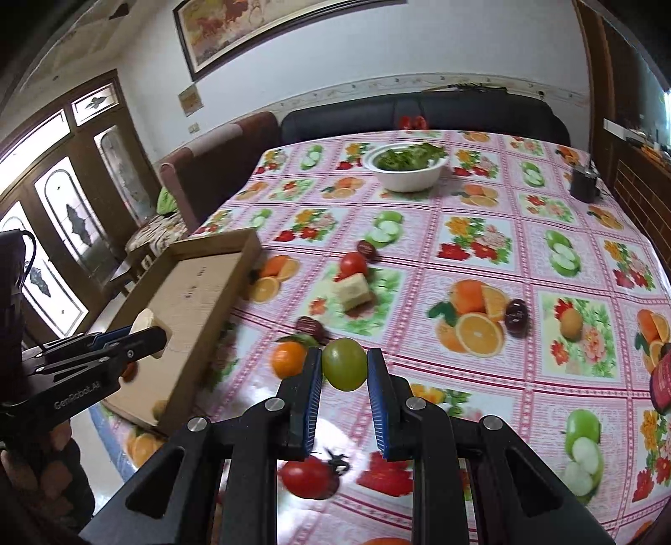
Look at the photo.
Distance of point (439, 117) from the lens? No need to be exact.
About 111 cm

How much greater is the camera distance to point (452, 328) than to point (416, 412)? No need to be exact.
About 14 cm

how far away is point (266, 485) from the camera in this shot
No need to be exact.
About 4 cm

What's the distance from my viewpoint to point (530, 455)? No need to be exact.
About 4 cm

Work out how far point (452, 328) is from point (266, 485). No need to be exact.
About 21 cm

Depth estimate for point (338, 200), please. No need to be exact.
About 43 cm

Estimate the true distance between point (530, 455) and point (338, 200). No need to be exact.
About 44 cm

i need the depth for point (342, 479)
No need to be exact.
About 14 cm

